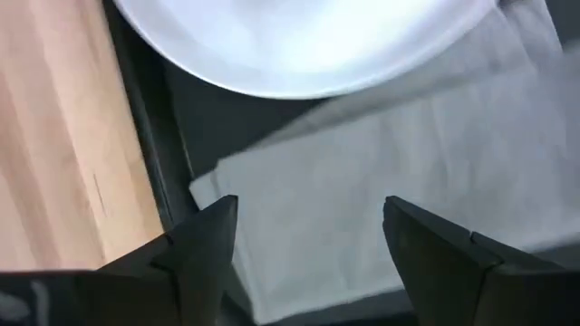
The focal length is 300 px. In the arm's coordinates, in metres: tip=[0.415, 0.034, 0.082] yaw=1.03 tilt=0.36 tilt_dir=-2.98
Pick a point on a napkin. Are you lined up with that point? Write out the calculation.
Napkin: pixel (362, 172)
Where the gripper would land: (335, 181)
Gap right in the image: about 0.016 m
Gap up in the image: about 0.006 m
Image right, in the arm's axes = (cos(yaw), sin(yaw)) = (cos(1.03), sin(1.03)) = (0.515, 0.857)
Image up, in the arm's axes = (-sin(yaw), cos(yaw)) = (-0.857, 0.515)
Move = gap right * image right + gap up * image up = 0.016 * (0.515, 0.857) + 0.006 * (-0.857, 0.515) = (0.003, 0.017) m
New position = tip + move = (0.415, 0.034) + (0.003, 0.017) = (0.418, 0.051) m
Distance to move = sqrt(0.003^2 + 0.017^2) = 0.017 m
Lined up (within 0.02 m)? 0.017 < 0.02, so yes
